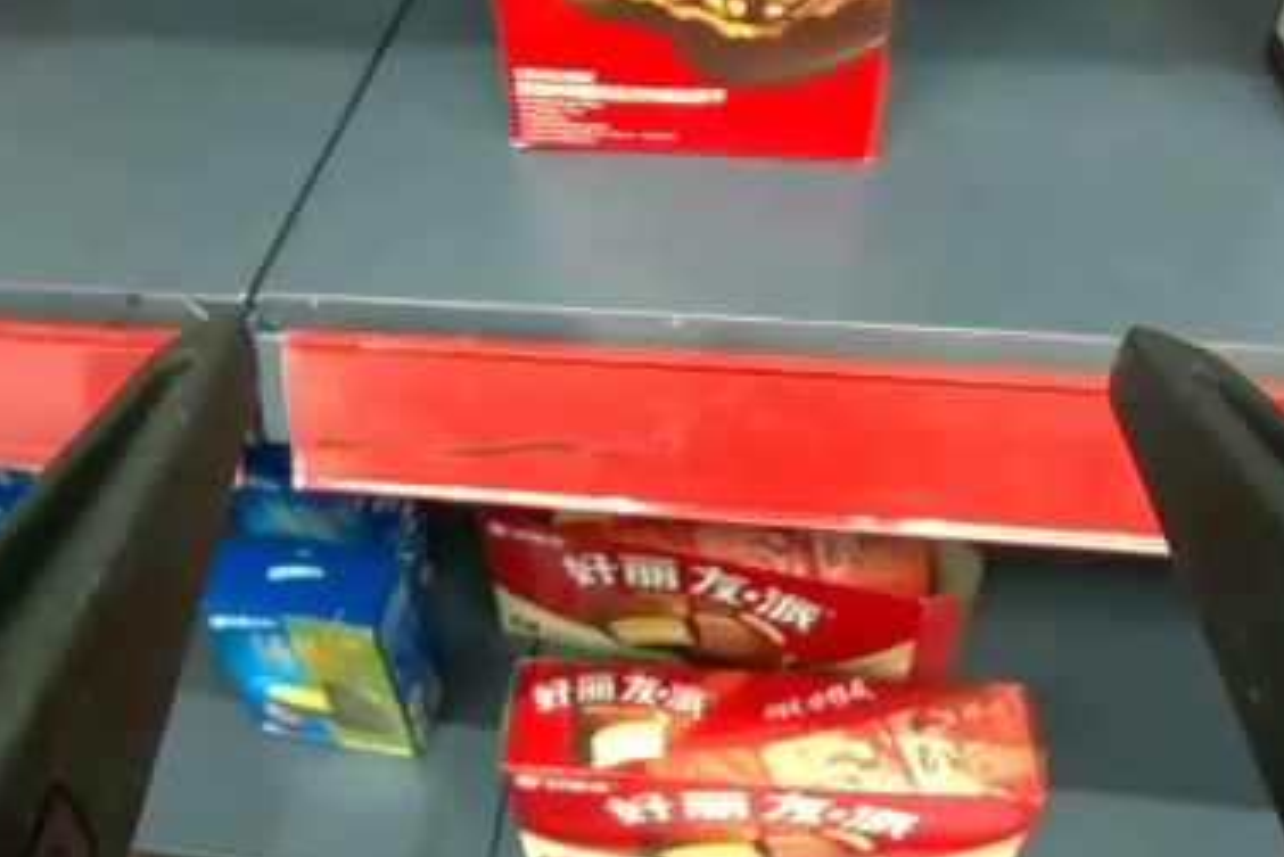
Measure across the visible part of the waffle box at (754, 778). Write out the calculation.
Physical size ≈ 24.5 cm
Edge pixels: (505, 765), (1044, 794)
Size in the image = √((1044 - 505)² + (794 - 765)²) = 540 px
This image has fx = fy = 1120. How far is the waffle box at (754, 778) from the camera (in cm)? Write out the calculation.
Depth = focal length · physical size / size in the image = 1120 · 24.5 / 540 = 50.8 cm
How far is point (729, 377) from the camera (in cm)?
25.6
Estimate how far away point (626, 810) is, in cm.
53.2
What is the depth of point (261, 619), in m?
0.57
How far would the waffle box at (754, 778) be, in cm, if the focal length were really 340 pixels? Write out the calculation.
Depth = focal length · physical size / size in the image = 340 · 24.5 / 540 = 15.4 cm
